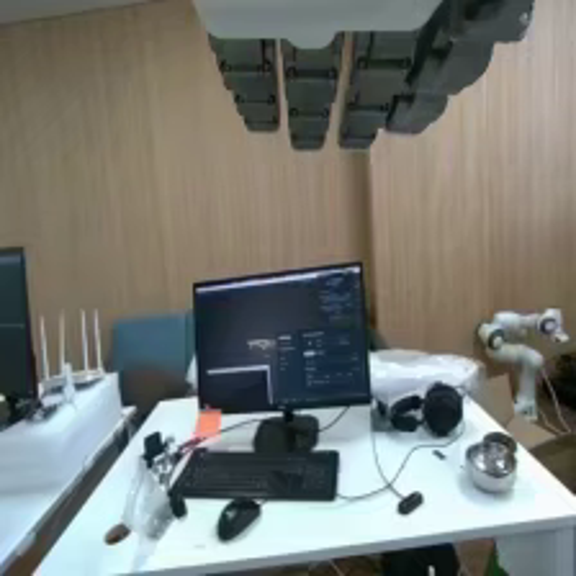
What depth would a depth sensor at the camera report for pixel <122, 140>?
9.0 feet.
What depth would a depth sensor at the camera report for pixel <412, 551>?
3.5 feet.
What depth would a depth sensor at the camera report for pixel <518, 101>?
8.7 feet.
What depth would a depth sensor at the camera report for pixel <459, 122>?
8.4 feet.
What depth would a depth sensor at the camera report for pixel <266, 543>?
2.5 feet.
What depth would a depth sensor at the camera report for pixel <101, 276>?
9.2 feet.
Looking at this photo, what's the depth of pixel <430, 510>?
2.6 feet.
